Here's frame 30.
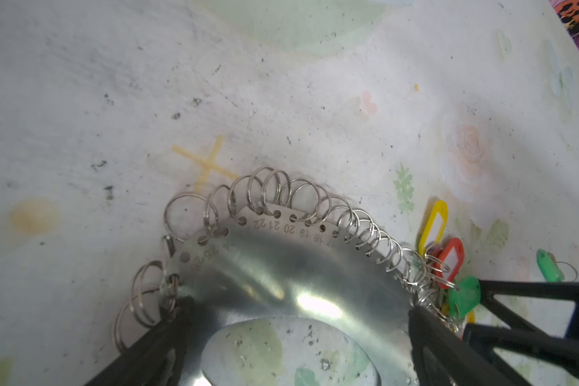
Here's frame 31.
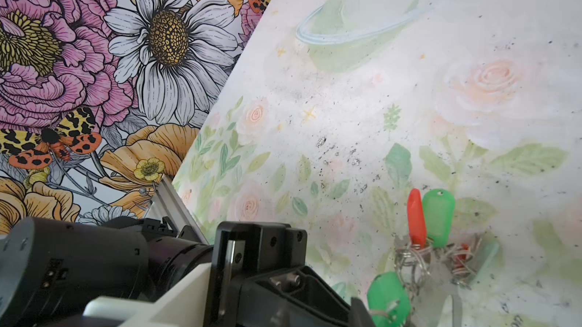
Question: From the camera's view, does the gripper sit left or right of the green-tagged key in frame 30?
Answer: Left.

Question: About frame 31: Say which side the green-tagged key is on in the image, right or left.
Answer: Right.

